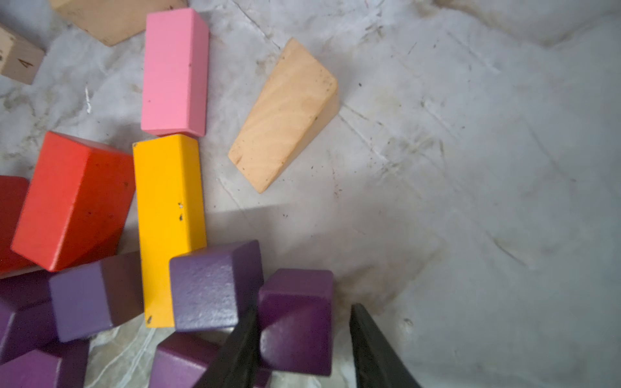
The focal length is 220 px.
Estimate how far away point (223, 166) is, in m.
0.122
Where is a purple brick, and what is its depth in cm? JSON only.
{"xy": [95, 290], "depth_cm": 9.9}
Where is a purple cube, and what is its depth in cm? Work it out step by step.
Location: (296, 293)
Edges: (258, 321), (331, 322)
Size in pixels = √((331 - 258)² + (322 - 321)²) = 73 px
True size ≈ 2.8 cm
Distance from the camera = focal length × true size / size in pixels = 220 × 2.8 / 73 = 8.4 cm
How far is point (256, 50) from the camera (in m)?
0.122
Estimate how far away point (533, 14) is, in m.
0.102
